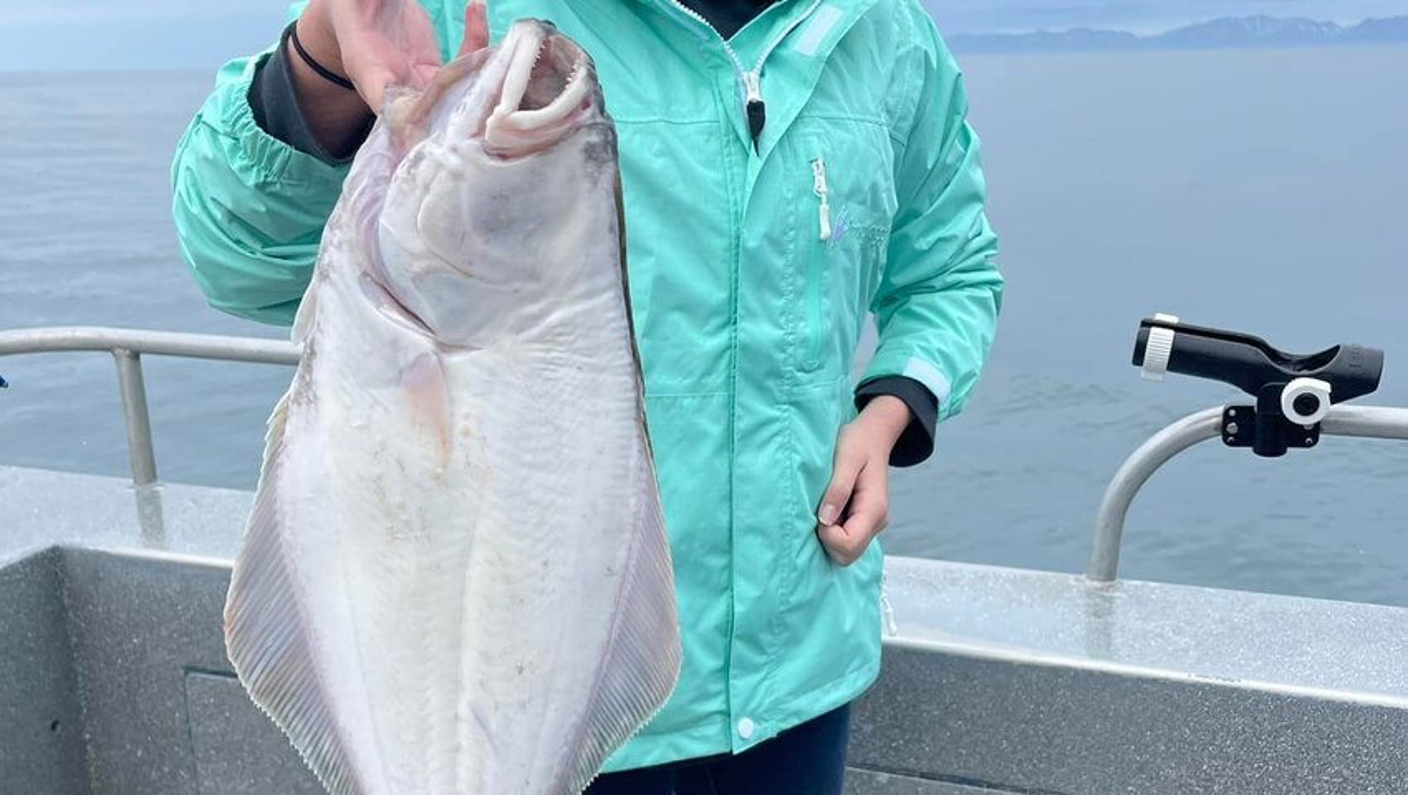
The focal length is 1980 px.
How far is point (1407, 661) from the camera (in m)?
2.04
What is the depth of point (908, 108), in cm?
164.5
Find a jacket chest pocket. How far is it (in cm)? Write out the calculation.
Location: (837, 239)
Endpoints: (824, 371), (850, 123)
Size in pixels = √((850 − 824)² + (371 − 123)²) = 249 px
Physical size ≈ 19.6 cm
Depth = focal length × physical size / size in pixels = 1980 × 19.6 / 249 = 155.9 cm
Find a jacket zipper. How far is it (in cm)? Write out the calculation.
Location: (817, 267)
Endpoints: (809, 371), (824, 159)
Size in pixels = √((824 − 809)² + (371 − 159)²) = 213 px
Physical size ≈ 16.5 cm
Depth = focal length × physical size / size in pixels = 1980 × 16.5 / 213 = 153.4 cm
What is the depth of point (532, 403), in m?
1.29
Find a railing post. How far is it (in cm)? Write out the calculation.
Location: (1137, 481)
Endpoints: (1085, 577), (1208, 409)
Size in pixels = √((1208 − 1085)² + (577 − 409)²) = 208 px
Physical size ≈ 21.4 cm
Depth = focal length × physical size / size in pixels = 1980 × 21.4 / 208 = 203.7 cm
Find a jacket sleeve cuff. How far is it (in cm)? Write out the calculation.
Location: (287, 108)
Endpoints: (259, 65), (328, 164)
Size in pixels = √((328 − 259)² + (164 − 65)²) = 121 px
Physical size ≈ 8.4 cm
Depth = focal length × physical size / size in pixels = 1980 × 8.4 / 121 = 137.5 cm
